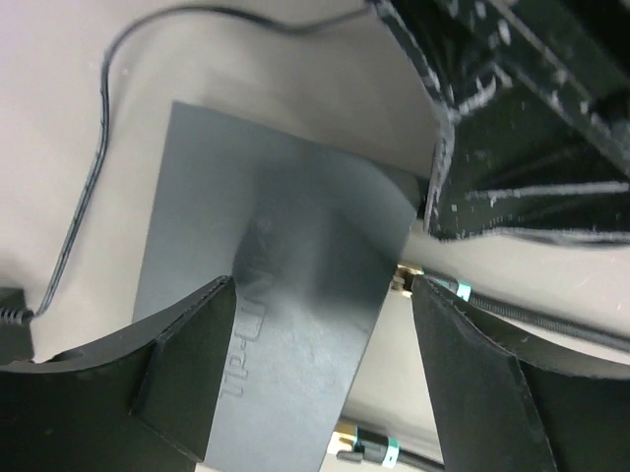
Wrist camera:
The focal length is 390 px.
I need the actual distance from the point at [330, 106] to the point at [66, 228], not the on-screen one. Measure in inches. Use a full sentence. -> Going straight from the point at [330, 106] to the point at [66, 228] covers 5.5 inches.
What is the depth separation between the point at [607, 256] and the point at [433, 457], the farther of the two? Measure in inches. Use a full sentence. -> Seen from the camera, the point at [433, 457] lies further off than the point at [607, 256] by about 1.3 inches.
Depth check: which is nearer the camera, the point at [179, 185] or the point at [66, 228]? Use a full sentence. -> For the point at [179, 185] versus the point at [66, 228], closer to the camera is the point at [179, 185].
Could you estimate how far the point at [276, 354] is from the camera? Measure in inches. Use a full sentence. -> The point at [276, 354] lies at roughly 6.2 inches from the camera.
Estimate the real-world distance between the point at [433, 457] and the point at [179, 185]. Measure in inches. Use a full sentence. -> Measured in 3D, the distance from the point at [433, 457] to the point at [179, 185] is 7.0 inches.
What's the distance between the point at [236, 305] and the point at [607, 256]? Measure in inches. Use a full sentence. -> Measured in 3D, the distance from the point at [236, 305] to the point at [607, 256] is 6.1 inches.
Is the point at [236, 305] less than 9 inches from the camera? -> Yes.
